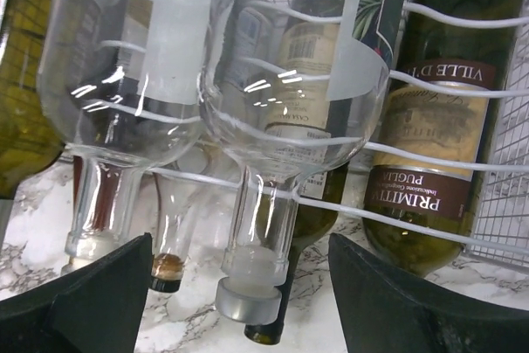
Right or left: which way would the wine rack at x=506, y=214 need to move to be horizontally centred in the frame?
left
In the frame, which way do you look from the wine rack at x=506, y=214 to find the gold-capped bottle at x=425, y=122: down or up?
up
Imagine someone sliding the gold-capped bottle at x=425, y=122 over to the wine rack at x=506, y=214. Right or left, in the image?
right
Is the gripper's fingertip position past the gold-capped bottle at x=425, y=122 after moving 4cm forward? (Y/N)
N
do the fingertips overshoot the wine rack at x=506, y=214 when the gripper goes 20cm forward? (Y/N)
Y
